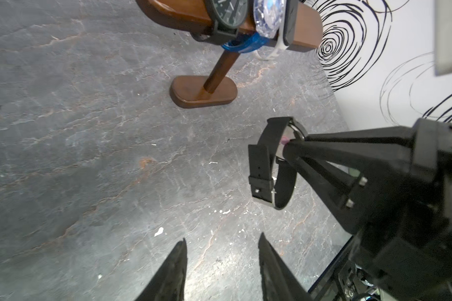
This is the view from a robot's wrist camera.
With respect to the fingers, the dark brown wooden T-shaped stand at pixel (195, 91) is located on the left.
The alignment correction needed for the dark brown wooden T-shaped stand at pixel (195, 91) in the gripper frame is 4 centimetres left and 5 centimetres up.
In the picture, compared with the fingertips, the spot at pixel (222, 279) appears lower.
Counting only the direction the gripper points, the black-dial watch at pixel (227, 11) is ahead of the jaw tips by 11 centimetres.
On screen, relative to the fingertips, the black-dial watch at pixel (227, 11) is higher.
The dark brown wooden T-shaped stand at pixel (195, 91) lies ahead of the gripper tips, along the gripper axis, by 22 centimetres.
